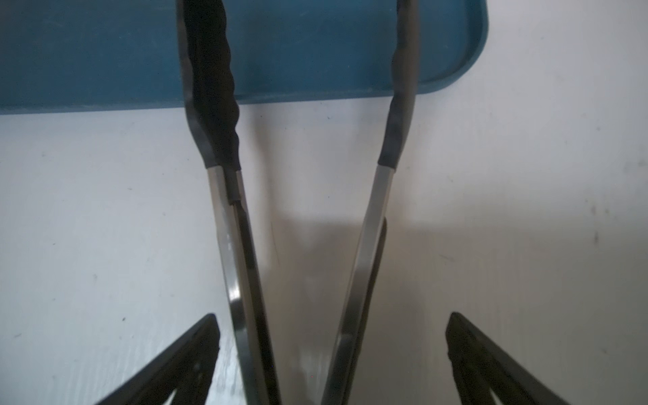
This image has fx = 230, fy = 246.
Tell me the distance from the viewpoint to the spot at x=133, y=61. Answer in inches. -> roughly 6 inches
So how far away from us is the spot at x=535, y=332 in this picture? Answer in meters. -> roughly 0.11 meters
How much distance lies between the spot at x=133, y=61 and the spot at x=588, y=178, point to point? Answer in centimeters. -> roughly 27 centimeters
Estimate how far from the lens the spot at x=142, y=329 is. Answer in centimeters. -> roughly 12 centimeters
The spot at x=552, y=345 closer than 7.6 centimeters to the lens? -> no
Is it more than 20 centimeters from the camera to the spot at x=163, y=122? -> no
